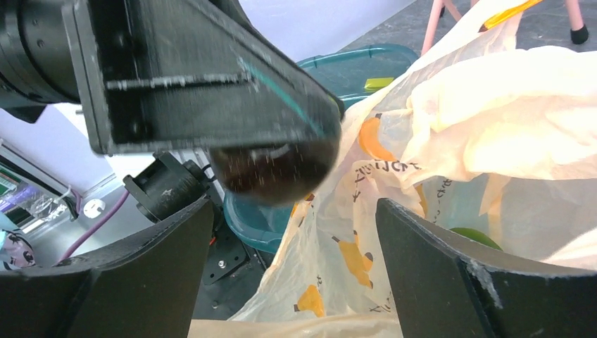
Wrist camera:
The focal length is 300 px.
Which way, and how far, should the hand shift sideways to be centered on the bag seen at (400, 116), in centimeters? right by 7.8 centimetres
tcp to the bag seen at (400, 116) along the approach axis, how far
Measure in centimeters. 9.2 centimetres
what depth is the dark round fruit seen at (277, 172) at
Measure in centimeters. 13.1 centimetres
